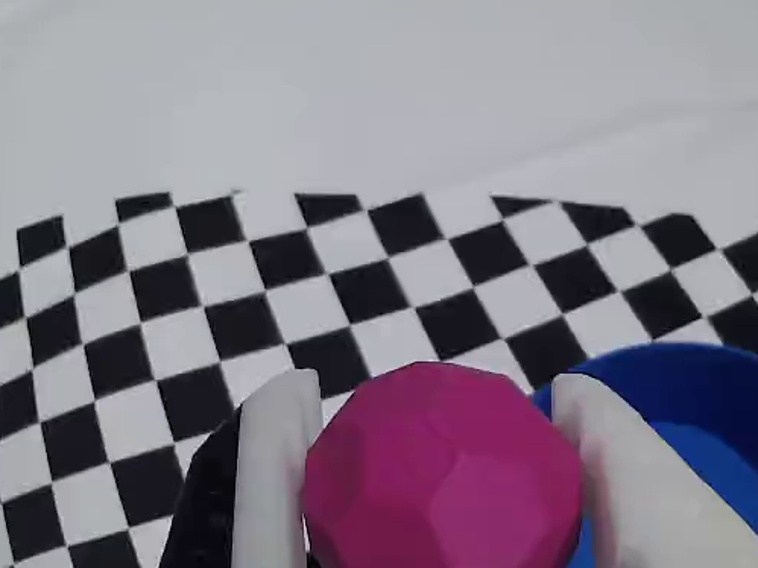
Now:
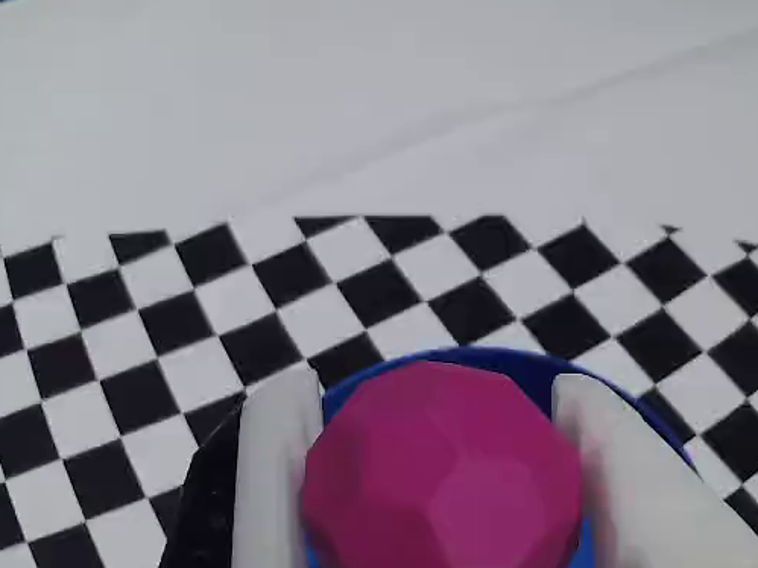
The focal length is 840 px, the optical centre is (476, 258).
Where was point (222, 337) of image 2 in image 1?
[418, 310]
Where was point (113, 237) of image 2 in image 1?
[297, 197]
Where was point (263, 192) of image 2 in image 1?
[457, 166]
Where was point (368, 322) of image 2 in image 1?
[564, 307]
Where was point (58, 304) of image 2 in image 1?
[238, 261]
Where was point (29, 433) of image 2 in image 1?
[204, 394]
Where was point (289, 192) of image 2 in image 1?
[484, 169]
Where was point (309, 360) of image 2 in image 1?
[506, 340]
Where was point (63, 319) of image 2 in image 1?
[244, 278]
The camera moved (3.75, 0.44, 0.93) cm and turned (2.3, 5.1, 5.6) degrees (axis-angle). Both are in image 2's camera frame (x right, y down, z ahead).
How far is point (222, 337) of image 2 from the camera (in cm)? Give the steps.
Match in image 1: (418, 310)
Lens distortion: too large to triangulate
Estimated depth ≈ 23.3 cm
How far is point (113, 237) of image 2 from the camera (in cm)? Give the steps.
Match in image 1: (297, 197)
Lens distortion: too large to triangulate
Estimated depth ≈ 25.3 cm
